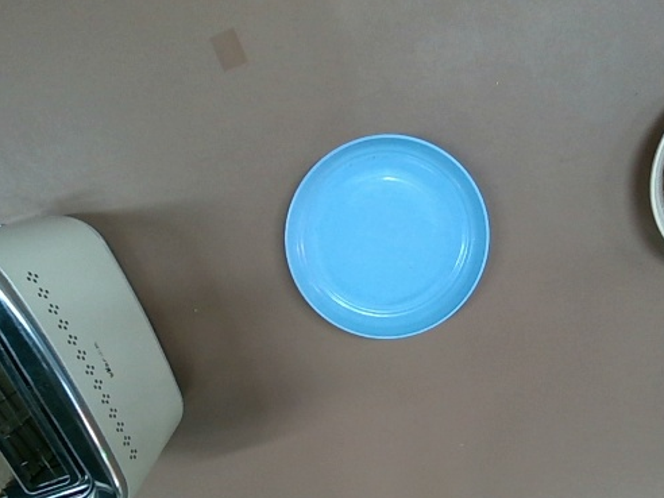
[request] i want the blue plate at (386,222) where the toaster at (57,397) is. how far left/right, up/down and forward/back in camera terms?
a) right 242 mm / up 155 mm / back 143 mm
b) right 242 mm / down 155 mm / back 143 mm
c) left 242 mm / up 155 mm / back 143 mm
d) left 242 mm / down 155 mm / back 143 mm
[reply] d
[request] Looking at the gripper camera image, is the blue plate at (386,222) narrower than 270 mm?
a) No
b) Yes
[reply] b
